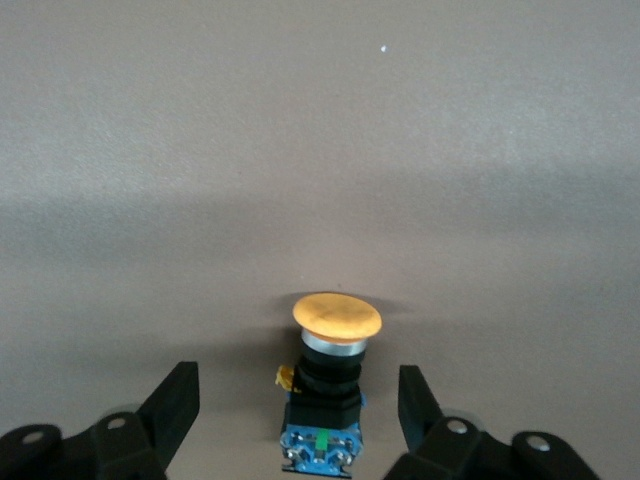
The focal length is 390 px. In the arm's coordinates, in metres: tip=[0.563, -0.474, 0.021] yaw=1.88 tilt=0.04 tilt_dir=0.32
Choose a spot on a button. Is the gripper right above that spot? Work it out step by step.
Button: at (326, 384)
Where the gripper would land: (299, 387)
Error right in the picture ≈ 0.012 m
Error up in the picture ≈ 0.002 m
Picture right, in the arm's axes = (cos(yaw), sin(yaw)) = (cos(1.88), sin(1.88)) = (-0.304, 0.953)
Picture up, in the arm's axes = (-sin(yaw), cos(yaw)) = (-0.953, -0.304)
Move = error right · picture right + error up · picture up = 0.012 · (-0.304, 0.953) + 0.002 · (-0.953, -0.304) = (-0.006, 0.011) m
Goal = tip + move = (0.563, -0.474) + (-0.006, 0.011) = (0.557, -0.463) m
Distance to move = √((-0.006)² + 0.011²) = 0.013 m
Lined up (within 0.02 m)? 0.013 < 0.02, so yes
